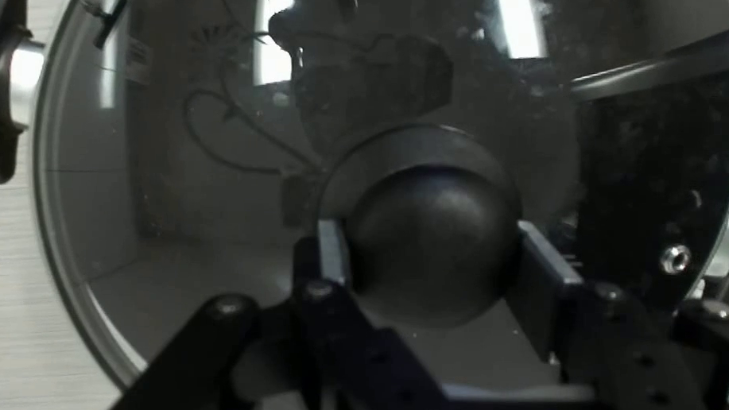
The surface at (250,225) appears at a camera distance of 19.9 centimeters.
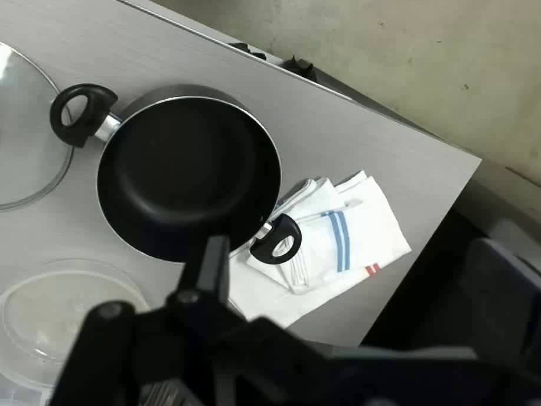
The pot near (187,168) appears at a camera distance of 65.1 centimeters.
